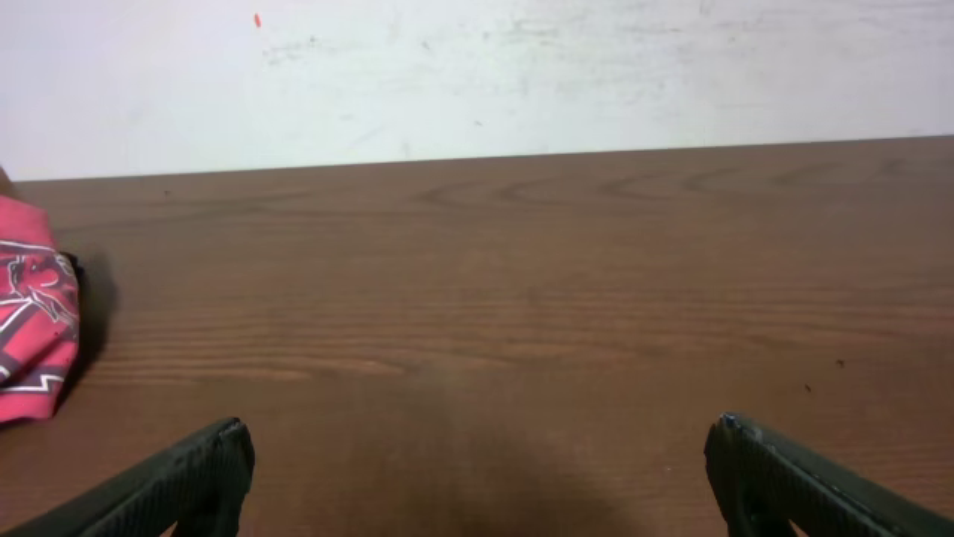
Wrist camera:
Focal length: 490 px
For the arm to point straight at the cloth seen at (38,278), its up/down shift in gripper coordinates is 7.5 cm down.
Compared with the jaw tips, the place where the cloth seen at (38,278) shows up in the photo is higher.
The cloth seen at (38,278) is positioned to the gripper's left.
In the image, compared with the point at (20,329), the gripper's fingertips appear lower.
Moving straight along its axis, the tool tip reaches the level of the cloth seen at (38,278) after 21.5 cm.
